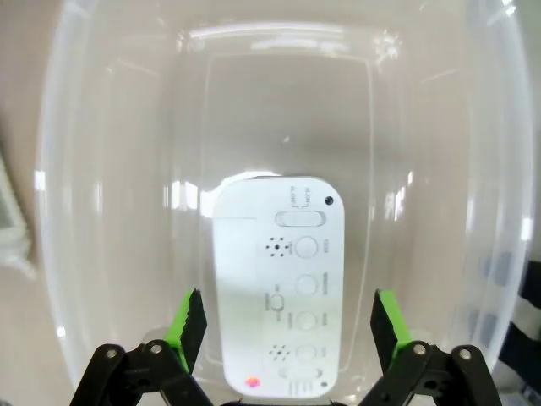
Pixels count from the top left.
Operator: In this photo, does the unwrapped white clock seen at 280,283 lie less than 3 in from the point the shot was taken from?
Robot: no
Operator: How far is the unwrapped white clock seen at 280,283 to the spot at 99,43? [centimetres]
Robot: 24 cm
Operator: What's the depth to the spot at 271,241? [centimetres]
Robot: 16 cm
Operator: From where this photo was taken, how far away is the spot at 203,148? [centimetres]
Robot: 21 cm
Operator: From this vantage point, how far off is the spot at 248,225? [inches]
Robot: 6 in
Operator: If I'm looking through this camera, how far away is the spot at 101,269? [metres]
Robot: 0.22 m
